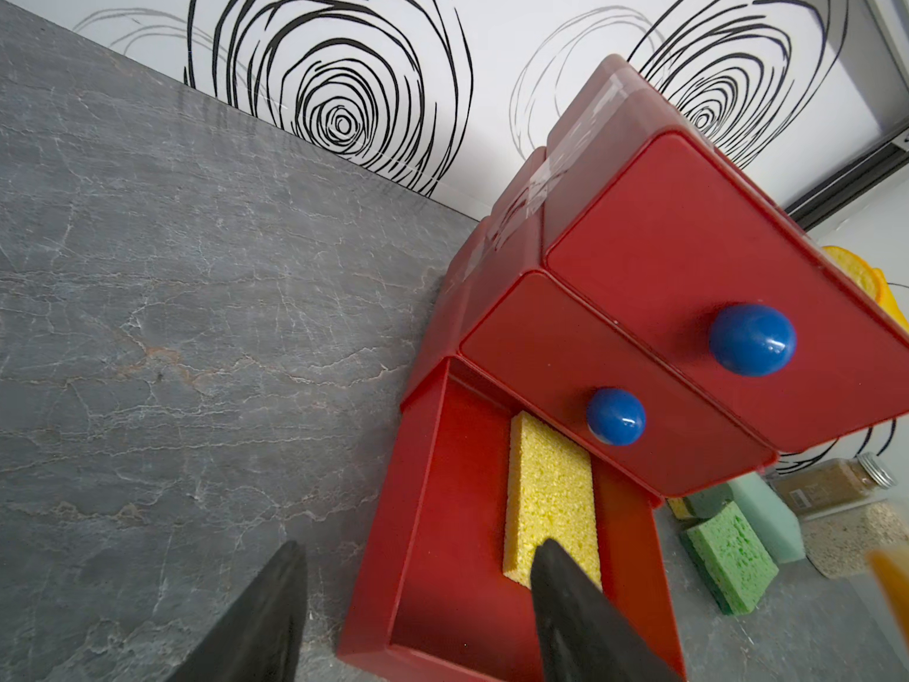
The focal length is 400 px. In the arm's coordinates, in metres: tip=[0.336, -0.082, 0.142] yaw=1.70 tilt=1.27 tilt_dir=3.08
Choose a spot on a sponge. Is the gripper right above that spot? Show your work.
Sponge: at (548, 469)
Going straight down, the gripper lands at: (257, 636)
Error right in the image ≈ 0.191 m
Error up in the image ≈ 0.110 m
Image right, in the arm's axes = (cos(yaw), sin(yaw)) = (cos(1.70), sin(1.70)) = (-0.129, 0.992)
Image up, in the arm's axes = (-sin(yaw), cos(yaw)) = (-0.992, -0.129)
Move = error right × image right + error up × image up = 0.191 × (-0.129, 0.992) + 0.110 × (-0.992, -0.129) = (-0.134, 0.175) m
Goal = tip + move = (0.336, -0.082) + (-0.134, 0.175) = (0.202, 0.093) m
Distance to move = √((-0.134)² + 0.175²) = 0.220 m
Lined up (within 0.02 m)? 0.220 ≥ 0.02, so no
